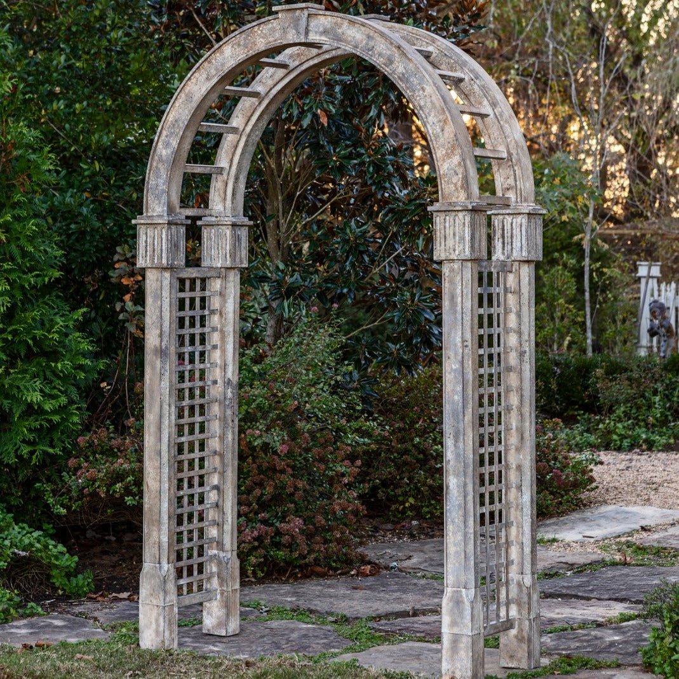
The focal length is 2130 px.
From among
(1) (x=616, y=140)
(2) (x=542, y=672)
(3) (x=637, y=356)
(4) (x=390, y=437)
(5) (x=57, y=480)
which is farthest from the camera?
(1) (x=616, y=140)

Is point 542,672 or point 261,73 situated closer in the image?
point 542,672

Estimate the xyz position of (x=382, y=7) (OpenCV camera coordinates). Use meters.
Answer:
(0.33, -2.55, 16.42)

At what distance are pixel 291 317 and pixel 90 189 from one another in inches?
77.6

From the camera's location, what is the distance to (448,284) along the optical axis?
9.12m

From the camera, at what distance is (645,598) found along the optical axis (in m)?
10.3

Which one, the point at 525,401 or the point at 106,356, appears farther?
the point at 106,356

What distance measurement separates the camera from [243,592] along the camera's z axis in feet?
42.2

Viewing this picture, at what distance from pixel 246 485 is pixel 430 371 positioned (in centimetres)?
421

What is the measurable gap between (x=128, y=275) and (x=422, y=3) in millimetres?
3347

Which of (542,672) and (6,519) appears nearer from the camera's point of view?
(542,672)

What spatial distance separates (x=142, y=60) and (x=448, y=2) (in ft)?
8.51

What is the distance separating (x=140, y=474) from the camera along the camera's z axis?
542 inches

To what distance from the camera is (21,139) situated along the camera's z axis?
1391 cm

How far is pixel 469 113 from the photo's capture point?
9.48m

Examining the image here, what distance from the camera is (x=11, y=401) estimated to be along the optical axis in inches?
534

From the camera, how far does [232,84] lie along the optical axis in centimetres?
1642

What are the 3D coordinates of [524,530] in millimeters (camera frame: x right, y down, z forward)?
(845, 871, 9750)

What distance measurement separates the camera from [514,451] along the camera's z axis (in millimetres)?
9805

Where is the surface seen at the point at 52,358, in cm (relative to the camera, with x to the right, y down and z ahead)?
(-190, 13, 1409)

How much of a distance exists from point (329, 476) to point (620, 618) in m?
3.69

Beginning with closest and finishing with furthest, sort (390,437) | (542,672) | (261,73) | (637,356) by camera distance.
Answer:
(542,672) → (261,73) → (390,437) → (637,356)

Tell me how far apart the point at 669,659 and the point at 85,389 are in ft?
23.5
